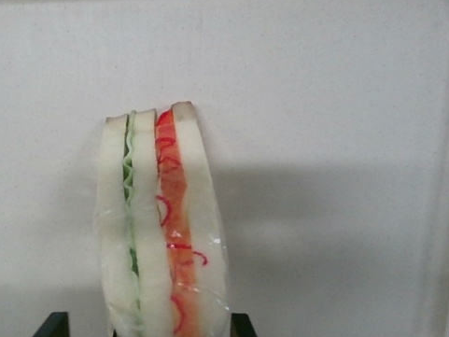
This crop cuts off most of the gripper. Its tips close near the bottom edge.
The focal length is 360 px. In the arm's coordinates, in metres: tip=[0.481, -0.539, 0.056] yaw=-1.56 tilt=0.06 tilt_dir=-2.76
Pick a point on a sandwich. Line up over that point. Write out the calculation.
Sandwich: at (162, 288)
Spot straight below the gripper: (152, 325)
Gap right in the image: about 0.005 m
Gap up in the image: about 0.030 m
Image right, in the arm's axes = (cos(yaw), sin(yaw)) = (cos(-1.56), sin(-1.56)) = (0.011, -1.000)
Image up, in the arm's axes = (-sin(yaw), cos(yaw)) = (1.000, 0.011)
Move = gap right * image right + gap up * image up = 0.005 * (0.011, -1.000) + 0.030 * (1.000, 0.011) = (0.030, -0.005) m
Goal = tip + move = (0.481, -0.539) + (0.030, -0.005) = (0.511, -0.544) m
Distance to move = sqrt(0.030^2 + (-0.005)^2) = 0.030 m
Lined up to begin with (within 0.02 m)? 0.030 >= 0.02, so no
